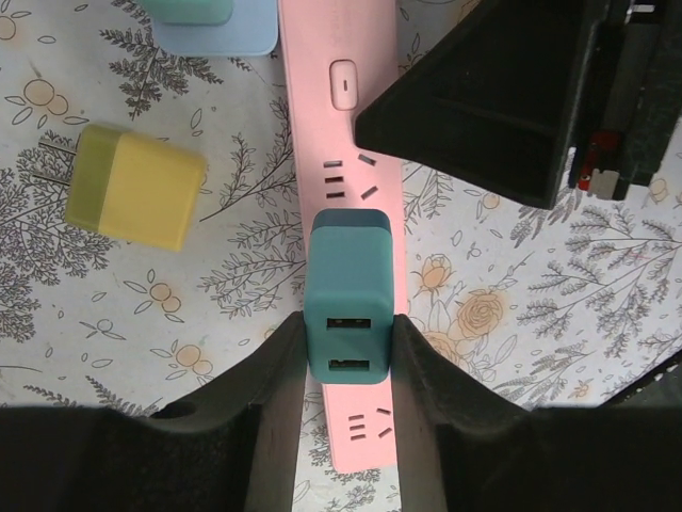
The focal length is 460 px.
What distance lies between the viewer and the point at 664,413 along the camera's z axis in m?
0.033

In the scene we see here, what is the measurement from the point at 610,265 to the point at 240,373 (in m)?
0.242

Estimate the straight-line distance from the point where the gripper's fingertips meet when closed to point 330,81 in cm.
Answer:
9.1

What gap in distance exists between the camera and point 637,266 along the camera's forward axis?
0.261 metres

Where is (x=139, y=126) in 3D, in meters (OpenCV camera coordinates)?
(-0.085, -0.055, 0.197)

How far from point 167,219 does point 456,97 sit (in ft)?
0.390

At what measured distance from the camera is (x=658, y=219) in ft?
0.829

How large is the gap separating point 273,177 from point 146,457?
7.19 inches

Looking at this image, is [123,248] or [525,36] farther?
[123,248]

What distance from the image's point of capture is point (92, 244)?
209 mm

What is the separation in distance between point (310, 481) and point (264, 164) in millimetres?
189

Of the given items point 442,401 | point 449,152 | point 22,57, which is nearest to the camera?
point 442,401

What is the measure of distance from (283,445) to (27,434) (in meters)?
0.057

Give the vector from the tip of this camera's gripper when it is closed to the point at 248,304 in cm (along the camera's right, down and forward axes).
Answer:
(-4.9, 0.4, 8.1)

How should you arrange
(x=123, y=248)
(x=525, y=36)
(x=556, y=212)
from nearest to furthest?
1. (x=525, y=36)
2. (x=123, y=248)
3. (x=556, y=212)

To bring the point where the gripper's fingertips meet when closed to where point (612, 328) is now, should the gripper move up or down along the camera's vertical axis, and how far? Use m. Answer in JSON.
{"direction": "down", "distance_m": 0.024}

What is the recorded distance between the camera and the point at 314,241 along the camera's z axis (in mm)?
143

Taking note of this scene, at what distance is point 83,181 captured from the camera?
0.573 ft

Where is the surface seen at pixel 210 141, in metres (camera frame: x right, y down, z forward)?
(-0.057, -0.050, 0.203)

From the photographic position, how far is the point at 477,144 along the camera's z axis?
6.07 inches

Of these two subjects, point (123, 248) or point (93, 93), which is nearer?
point (93, 93)

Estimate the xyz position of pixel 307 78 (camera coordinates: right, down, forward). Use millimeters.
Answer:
(-13, -67, 174)

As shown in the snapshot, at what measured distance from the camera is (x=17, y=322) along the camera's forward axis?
0.708 feet

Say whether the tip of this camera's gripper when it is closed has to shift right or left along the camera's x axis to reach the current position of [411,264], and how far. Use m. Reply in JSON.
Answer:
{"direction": "right", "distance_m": 0.034}

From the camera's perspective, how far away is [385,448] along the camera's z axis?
0.785 feet

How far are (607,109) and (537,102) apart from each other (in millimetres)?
19

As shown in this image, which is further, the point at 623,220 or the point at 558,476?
the point at 623,220
